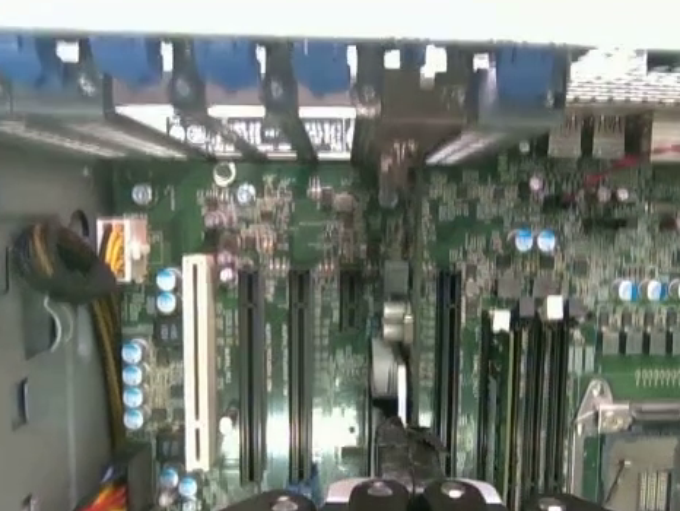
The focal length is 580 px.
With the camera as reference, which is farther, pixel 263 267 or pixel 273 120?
pixel 263 267

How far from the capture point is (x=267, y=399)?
0.24 m

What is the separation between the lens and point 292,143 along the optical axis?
0.619 ft

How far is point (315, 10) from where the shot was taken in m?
0.09

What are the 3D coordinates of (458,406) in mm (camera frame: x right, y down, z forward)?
(51, 65, 242)

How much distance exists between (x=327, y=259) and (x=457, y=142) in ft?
0.30

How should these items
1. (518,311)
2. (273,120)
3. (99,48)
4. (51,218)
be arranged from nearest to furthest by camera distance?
(99,48)
(273,120)
(51,218)
(518,311)

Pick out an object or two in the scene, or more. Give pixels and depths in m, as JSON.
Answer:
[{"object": "motherboard", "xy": [334, 335], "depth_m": 0.242}]

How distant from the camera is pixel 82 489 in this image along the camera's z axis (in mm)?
223

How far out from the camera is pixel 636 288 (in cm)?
23.8

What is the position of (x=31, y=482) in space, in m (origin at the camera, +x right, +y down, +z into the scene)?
(-0.101, 0.074, 0.191)

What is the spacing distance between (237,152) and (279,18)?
134mm

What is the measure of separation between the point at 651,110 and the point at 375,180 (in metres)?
0.11

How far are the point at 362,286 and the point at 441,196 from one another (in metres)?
0.05

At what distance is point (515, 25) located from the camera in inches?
3.42

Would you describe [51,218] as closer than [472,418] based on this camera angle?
Yes

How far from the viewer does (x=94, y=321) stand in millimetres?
234

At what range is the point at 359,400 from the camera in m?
0.24
